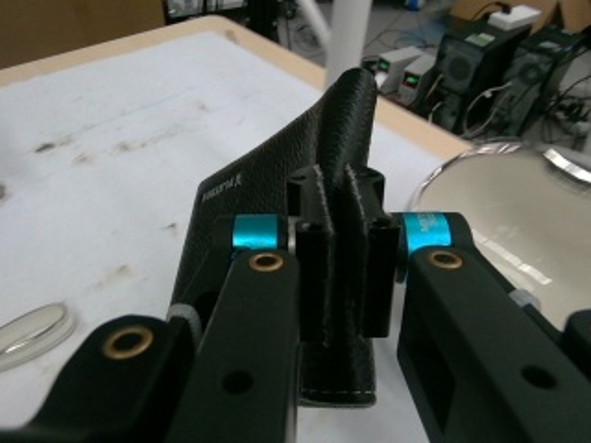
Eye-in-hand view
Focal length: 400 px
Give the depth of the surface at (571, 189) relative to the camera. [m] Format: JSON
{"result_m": 0.215}
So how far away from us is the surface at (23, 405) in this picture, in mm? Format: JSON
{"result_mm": 221}
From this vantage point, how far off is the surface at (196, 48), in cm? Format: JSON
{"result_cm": 53.5}
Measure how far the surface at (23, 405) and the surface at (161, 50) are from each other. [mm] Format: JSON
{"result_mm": 448}
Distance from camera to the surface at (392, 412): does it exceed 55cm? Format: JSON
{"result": false}
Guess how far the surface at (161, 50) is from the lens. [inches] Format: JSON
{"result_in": 20.7}
